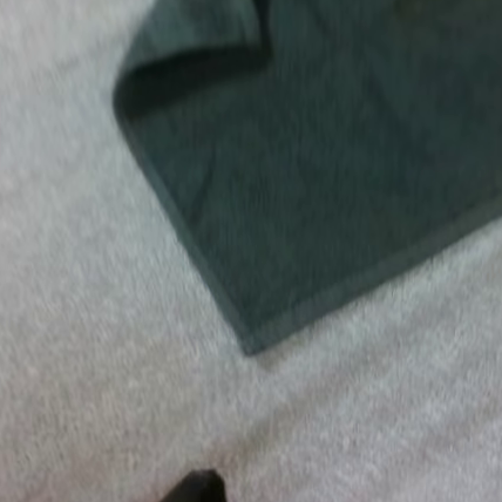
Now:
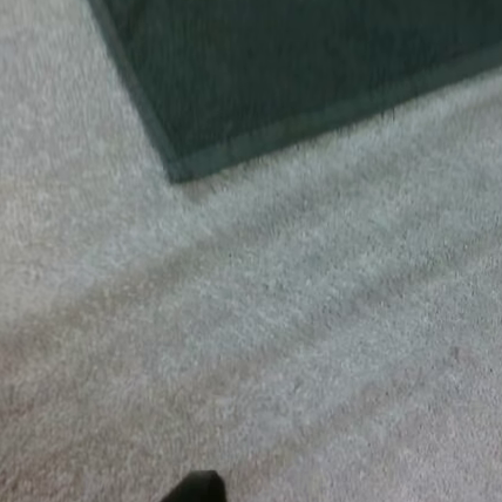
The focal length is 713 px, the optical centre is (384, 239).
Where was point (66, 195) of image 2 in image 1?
[153, 381]
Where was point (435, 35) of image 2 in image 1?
[473, 178]
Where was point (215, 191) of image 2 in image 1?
[285, 358]
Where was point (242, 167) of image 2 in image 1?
[307, 329]
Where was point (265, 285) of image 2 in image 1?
[340, 444]
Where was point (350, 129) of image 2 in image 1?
[402, 279]
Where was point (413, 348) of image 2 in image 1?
[485, 489]
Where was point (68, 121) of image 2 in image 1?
[149, 310]
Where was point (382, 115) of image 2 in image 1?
[432, 261]
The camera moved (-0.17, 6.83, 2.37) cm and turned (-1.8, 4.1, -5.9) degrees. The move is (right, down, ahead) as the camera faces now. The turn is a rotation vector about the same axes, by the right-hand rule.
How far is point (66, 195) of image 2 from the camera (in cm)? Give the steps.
In image 1: (153, 381)
Lens distortion: small
Corrected for the turn = (153, 381) rotated by (1.8, -4.1, 5.9) degrees = (84, 334)
Parallax in y = 334 − 195 = 139 px
Pixels from centre = 334 − 239 = 95 px
Depth = (focal length × move down − pixels from centre × move ahead) / parallax = (713 × 6.83 − 95 × 2.37) / 139 = (4869.79 − 225.15) / 139 = 4644.64 / 139 = 33.4 cm
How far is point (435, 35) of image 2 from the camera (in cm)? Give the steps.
In image 1: (473, 178)
Lens distortion: small
Corrected for the turn = (473, 178) rotated by (1.8, -4.1, 5.9) degrees = (429, 163)
Parallax in y = 163 − 35 = 128 px
Pixels from centre = 163 − 239 = -76 px
Depth = (focal length × move down − pixels from centre × move ahead) / parallax = (713 × 6.83 − (-76) × 2.37) / 128 = (4869.79 − (-180.12)) / 128 = 5049.91 / 128 = 39.5 cm
